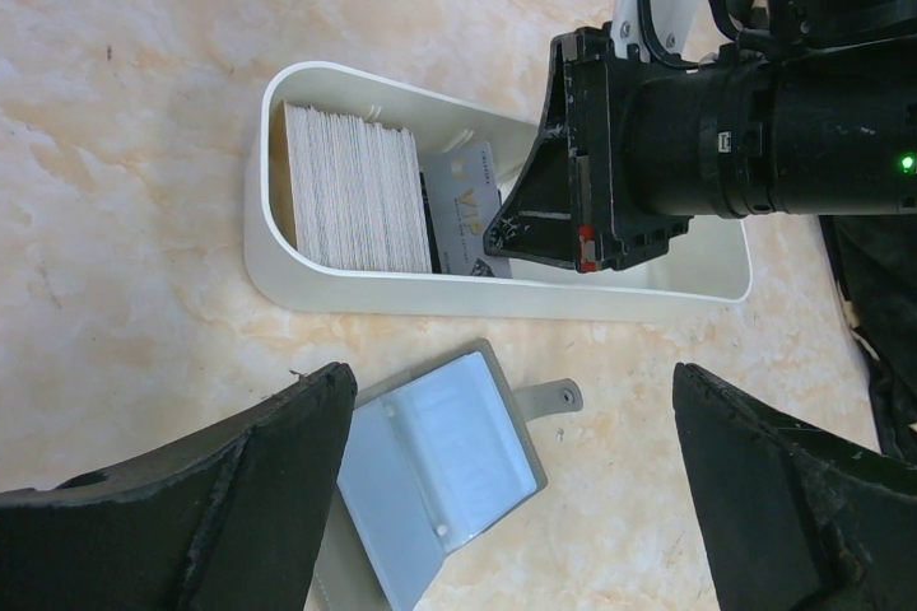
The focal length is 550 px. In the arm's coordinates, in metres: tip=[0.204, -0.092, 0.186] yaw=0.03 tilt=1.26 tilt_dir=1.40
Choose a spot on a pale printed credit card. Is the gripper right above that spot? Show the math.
Pale printed credit card: pixel (460, 171)
Spot straight below the gripper: (330, 432)
Offset right in the image ≈ 0.040 m
Offset up in the image ≈ 0.142 m
Image right, in the arm's axes = (cos(yaw), sin(yaw)) = (cos(0.03), sin(0.03)) = (1.000, 0.030)
Image up, in the arm's axes = (-sin(yaw), cos(yaw)) = (-0.030, 1.000)
Move = offset right × image right + offset up × image up = 0.040 × (1.000, 0.030) + 0.142 × (-0.030, 1.000) = (0.036, 0.143) m
New position = tip + move = (0.204, -0.092) + (0.036, 0.143) = (0.240, 0.051) m
Length of the move = √(0.036² + 0.143²) = 0.147 m
Lined up (within 0.02 m)? 0.147 ≥ 0.02, so no
